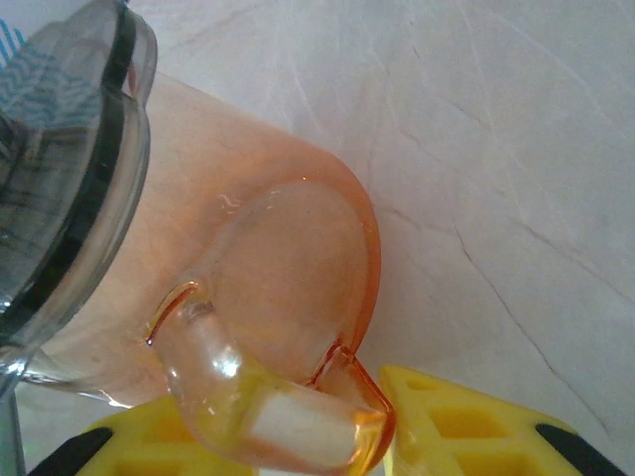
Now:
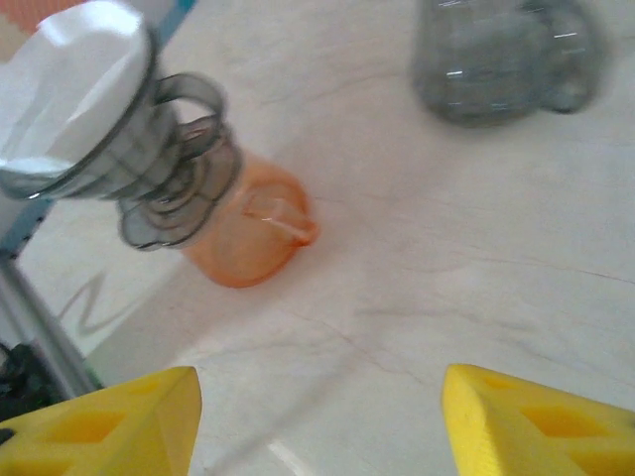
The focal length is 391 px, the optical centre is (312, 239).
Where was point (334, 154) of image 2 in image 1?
[446, 109]
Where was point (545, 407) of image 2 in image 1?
on the gripper
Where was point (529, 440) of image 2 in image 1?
on the gripper
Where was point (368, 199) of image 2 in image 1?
[525, 243]
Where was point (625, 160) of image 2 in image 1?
out of view
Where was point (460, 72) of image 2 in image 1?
out of view
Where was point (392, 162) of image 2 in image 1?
[614, 146]
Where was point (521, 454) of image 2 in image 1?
on the gripper
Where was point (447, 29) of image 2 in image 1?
out of view
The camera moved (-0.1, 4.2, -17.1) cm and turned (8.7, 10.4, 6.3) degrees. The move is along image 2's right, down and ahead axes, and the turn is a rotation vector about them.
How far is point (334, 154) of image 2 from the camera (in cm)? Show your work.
Same point in image 1: (446, 109)
Lens distortion: small
With the camera's turn undone = (446, 109) rotated by (-8.7, -10.4, -6.3) degrees = (356, 167)
Parallax in x = 356 - 334 = 22 px
Pixels from centre = 356 - 312 = 44 px
Depth = (focal length × move right - pixels from centre × move ahead) / parallax = (391 × (-0.1) - 44 × (-17.1)) / 22 = (-39.1 - (-752.4)) / 22 = 713.3 / 22 = 32.4 cm
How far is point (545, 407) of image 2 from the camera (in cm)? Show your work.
Same point in image 1: it moves with the camera, so can't triangulate
Estimated depth ≈ 7.0 cm
